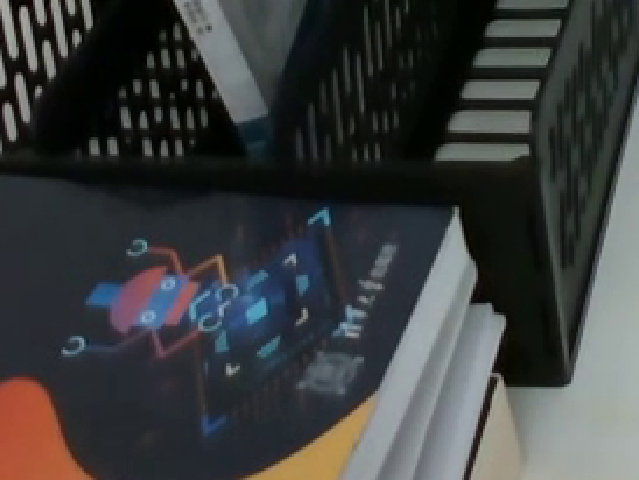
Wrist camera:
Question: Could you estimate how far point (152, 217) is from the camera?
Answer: 41.2 cm

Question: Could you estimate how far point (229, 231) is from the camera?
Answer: 40.0 cm

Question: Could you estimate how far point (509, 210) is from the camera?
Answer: 40.3 cm

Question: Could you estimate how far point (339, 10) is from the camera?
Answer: 48.2 cm

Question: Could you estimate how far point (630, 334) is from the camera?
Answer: 46.2 cm

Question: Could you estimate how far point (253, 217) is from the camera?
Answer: 40.3 cm

